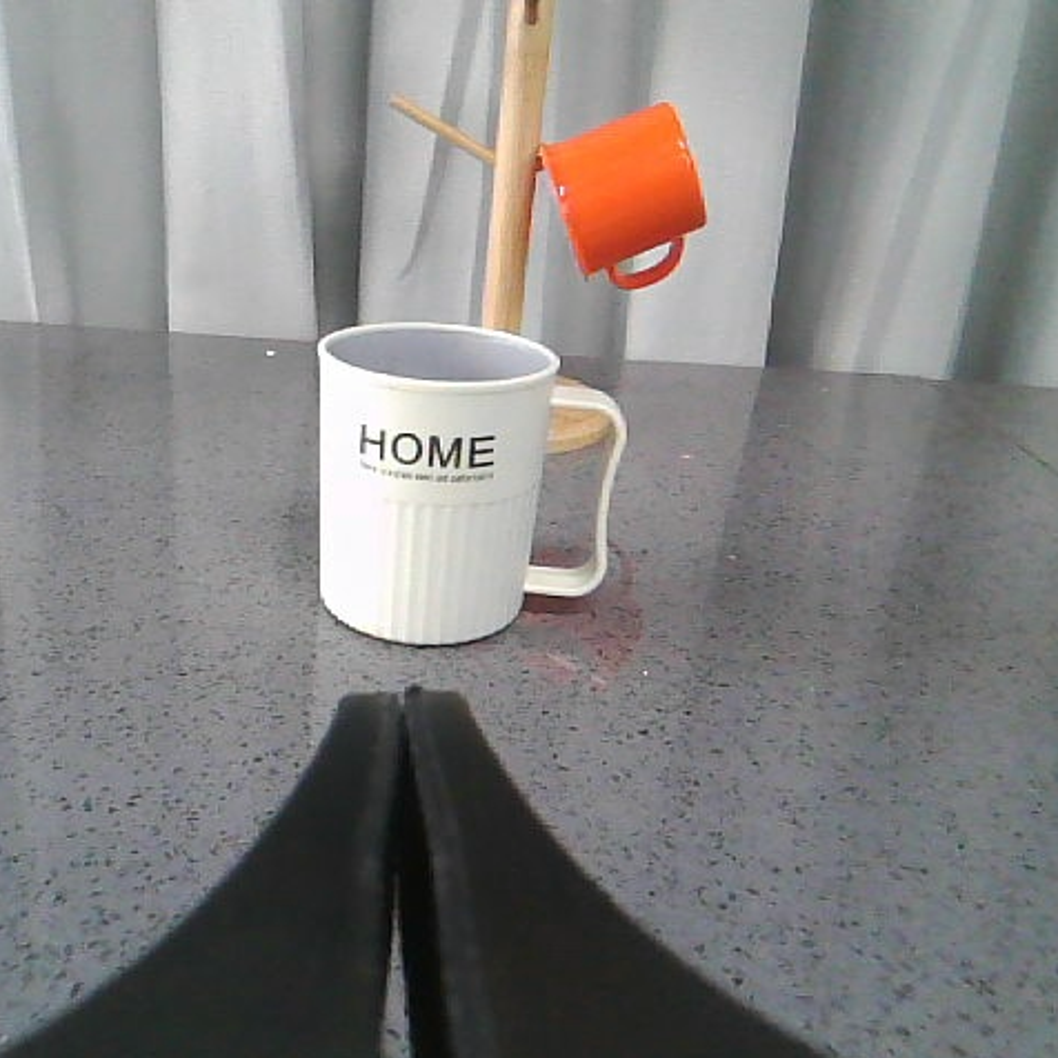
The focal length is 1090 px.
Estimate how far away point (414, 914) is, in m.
0.095
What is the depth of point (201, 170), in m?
0.725
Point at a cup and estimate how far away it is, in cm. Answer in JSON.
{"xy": [436, 410], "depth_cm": 34.1}
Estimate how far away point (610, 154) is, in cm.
54.2
